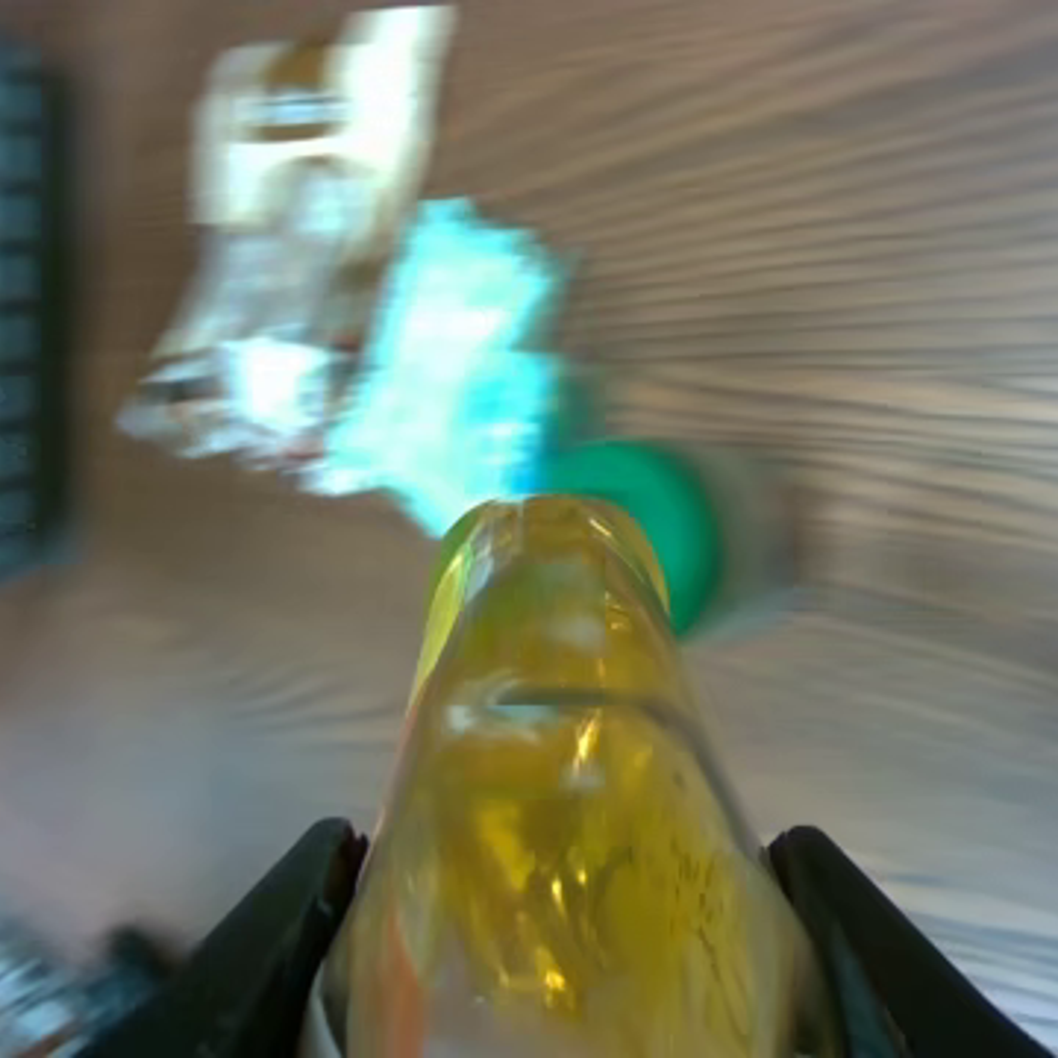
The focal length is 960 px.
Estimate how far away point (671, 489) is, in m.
0.27
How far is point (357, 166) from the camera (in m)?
0.44
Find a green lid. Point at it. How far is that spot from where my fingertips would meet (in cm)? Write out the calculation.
Where the fingertips would meet: at (595, 874), depth ≈ 9.5 cm
Green lid: at (636, 474), depth ≈ 27.6 cm
Ahead = object depth - fingertip depth = 27.6 - 9.5 = 18.1 cm
Right of the fingertips ≈ 1.1 cm
Down from the fingertips ≈ -4.9 cm
Total distance = √(ahead² + right² + down²) = √(18.1² + 1.1² + (-4.9)²) = 18.8 cm
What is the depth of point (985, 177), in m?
0.30
